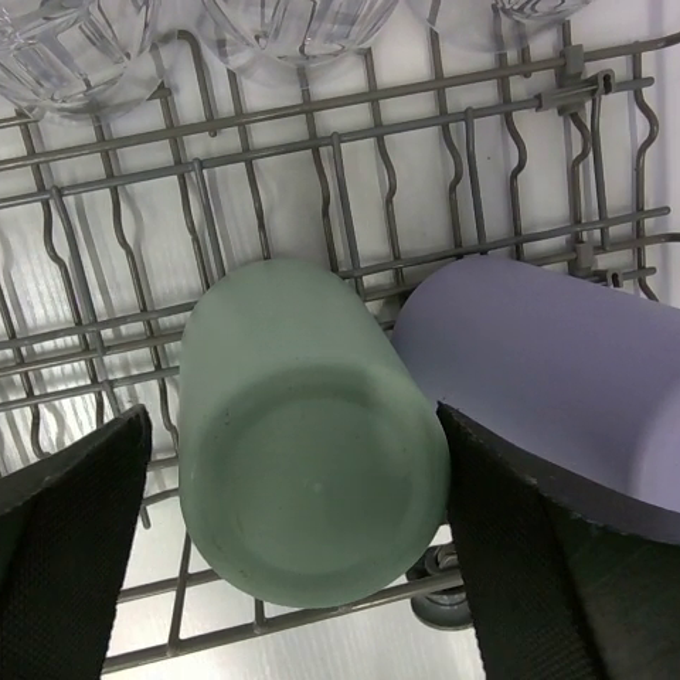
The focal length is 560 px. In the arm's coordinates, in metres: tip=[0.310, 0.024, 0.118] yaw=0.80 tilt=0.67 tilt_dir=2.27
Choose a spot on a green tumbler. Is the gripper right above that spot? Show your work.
Green tumbler: at (316, 459)
Spot straight below the gripper: (289, 418)
Gap right in the image ≈ 0.004 m
Gap up in the image ≈ 0.002 m
Image right, in the arm's axes = (cos(yaw), sin(yaw)) = (cos(0.80), sin(0.80)) = (0.697, 0.717)
Image up, in the arm's axes = (-sin(yaw), cos(yaw)) = (-0.717, 0.697)
Move = gap right × image right + gap up × image up = 0.004 × (0.697, 0.717) + 0.002 × (-0.717, 0.697) = (0.001, 0.004) m
New position = tip + move = (0.310, 0.024) + (0.001, 0.004) = (0.311, 0.028) m
Length of the move = √(0.001² + 0.004²) = 0.004 m
Lined up (within 0.02 m)? 0.004 < 0.02, so yes
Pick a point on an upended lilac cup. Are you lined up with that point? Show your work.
Upended lilac cup: at (625, 388)
Spot straight below the gripper: (289, 418)
Gap right in the image ≈ 0.079 m
Gap up in the image ≈ 0.012 m
Image right, in the arm's axes = (cos(yaw), sin(yaw)) = (cos(0.80), sin(0.80)) = (0.697, 0.717)
Image up, in the arm's axes = (-sin(yaw), cos(yaw)) = (-0.717, 0.697)
Move = gap right × image right + gap up × image up = 0.079 × (0.697, 0.717) + 0.012 × (-0.717, 0.697) = (0.046, 0.065) m
New position = tip + move = (0.310, 0.024) + (0.046, 0.065) = (0.356, 0.089) m
Length of the move = √(0.046² + 0.065²) = 0.080 m
Lined up (within 0.02 m)? 0.080 ≥ 0.02, so no
